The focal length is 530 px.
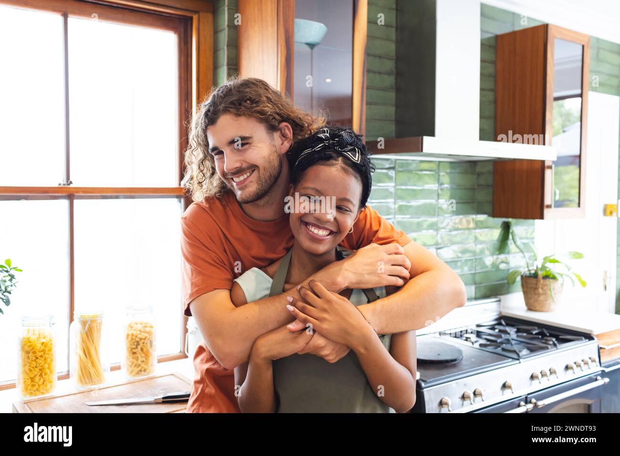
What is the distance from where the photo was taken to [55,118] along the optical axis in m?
2.04

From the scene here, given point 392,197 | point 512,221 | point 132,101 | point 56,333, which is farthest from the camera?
point 512,221

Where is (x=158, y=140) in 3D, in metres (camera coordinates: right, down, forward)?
(-0.65, -0.38, 2.29)

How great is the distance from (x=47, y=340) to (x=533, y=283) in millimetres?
2616

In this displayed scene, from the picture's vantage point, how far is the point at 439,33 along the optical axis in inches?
98.0

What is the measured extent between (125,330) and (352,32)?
1.49 m

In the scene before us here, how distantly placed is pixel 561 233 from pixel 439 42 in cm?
190

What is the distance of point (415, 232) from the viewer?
2.92 m

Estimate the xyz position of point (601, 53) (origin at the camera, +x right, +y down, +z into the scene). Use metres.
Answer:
(2.06, -1.24, 3.76)

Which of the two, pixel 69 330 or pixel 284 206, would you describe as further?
pixel 69 330

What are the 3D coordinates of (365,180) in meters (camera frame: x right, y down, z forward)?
(0.14, -0.12, 1.34)

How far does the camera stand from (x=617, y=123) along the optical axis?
394 centimetres

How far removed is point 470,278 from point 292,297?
2154mm

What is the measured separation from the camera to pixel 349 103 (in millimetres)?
2197

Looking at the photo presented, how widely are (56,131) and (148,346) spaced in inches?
35.3

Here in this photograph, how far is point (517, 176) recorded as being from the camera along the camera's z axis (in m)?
3.14

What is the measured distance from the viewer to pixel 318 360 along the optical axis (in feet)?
4.26

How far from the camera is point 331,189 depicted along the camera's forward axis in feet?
4.11

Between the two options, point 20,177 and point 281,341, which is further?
point 20,177

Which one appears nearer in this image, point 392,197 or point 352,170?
point 352,170

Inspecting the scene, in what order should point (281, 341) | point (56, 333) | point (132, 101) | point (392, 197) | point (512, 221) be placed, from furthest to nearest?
1. point (512, 221)
2. point (392, 197)
3. point (132, 101)
4. point (56, 333)
5. point (281, 341)

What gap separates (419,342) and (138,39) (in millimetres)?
1903

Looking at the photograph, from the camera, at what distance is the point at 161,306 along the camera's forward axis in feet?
7.66
